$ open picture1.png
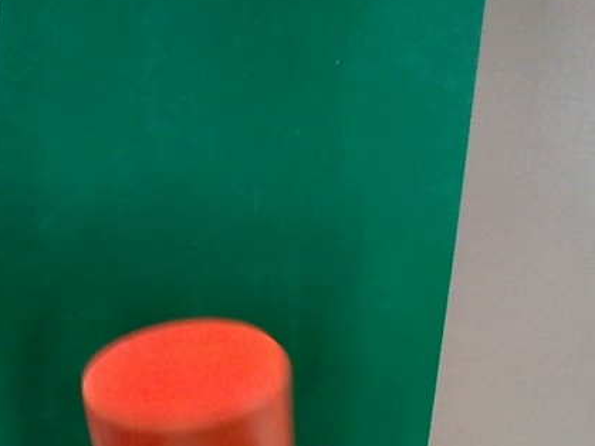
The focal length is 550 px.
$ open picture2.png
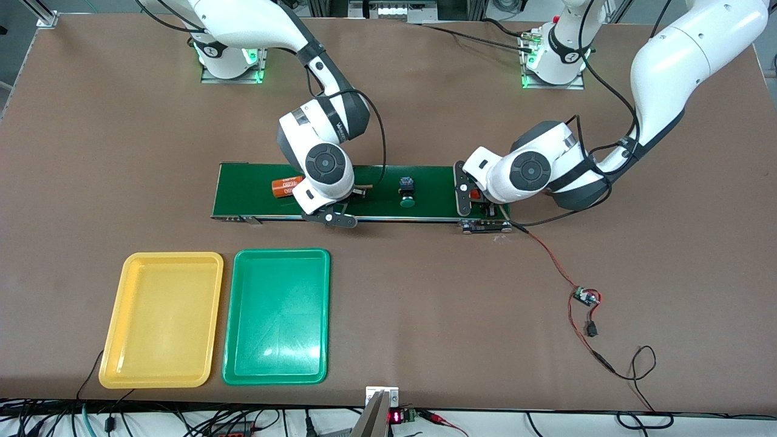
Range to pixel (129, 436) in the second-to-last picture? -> ~96 millimetres
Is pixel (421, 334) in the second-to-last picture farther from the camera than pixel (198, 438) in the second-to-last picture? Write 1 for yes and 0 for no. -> 1
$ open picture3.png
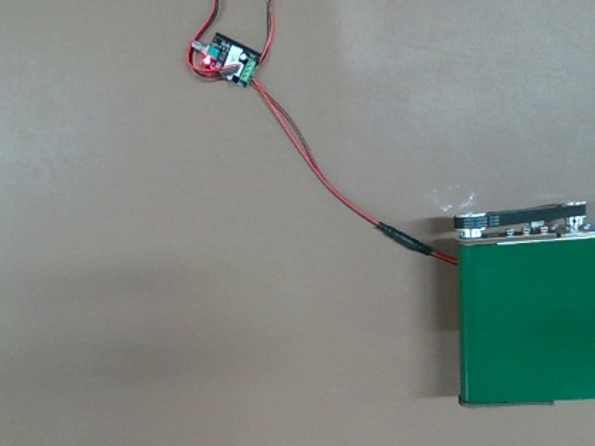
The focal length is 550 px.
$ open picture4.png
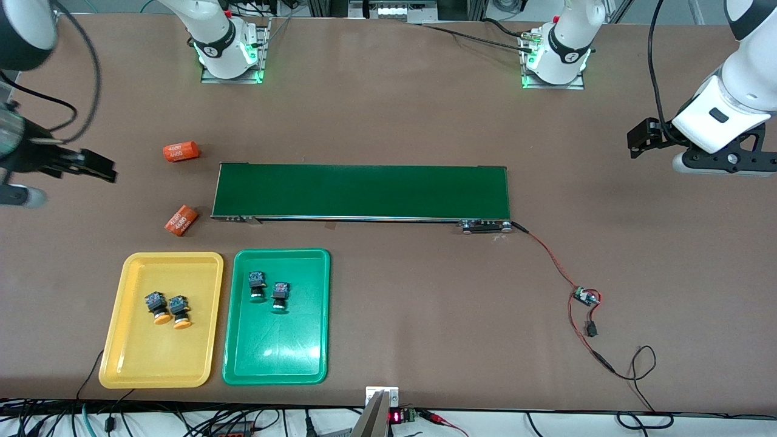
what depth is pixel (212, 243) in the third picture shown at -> ~567 millimetres
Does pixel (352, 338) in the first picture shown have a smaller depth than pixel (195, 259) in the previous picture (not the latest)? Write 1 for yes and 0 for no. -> 1
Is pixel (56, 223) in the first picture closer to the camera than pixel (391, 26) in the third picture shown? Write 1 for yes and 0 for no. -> 1
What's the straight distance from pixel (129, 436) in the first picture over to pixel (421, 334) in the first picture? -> ~113 millimetres
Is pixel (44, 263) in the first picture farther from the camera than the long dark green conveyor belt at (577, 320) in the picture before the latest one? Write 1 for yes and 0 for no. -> 0
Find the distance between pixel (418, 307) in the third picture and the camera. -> ~572 millimetres
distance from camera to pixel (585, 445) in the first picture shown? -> ~315 millimetres
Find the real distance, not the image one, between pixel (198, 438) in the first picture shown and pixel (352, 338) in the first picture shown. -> ~88 millimetres
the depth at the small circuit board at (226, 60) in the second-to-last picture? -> ~535 millimetres
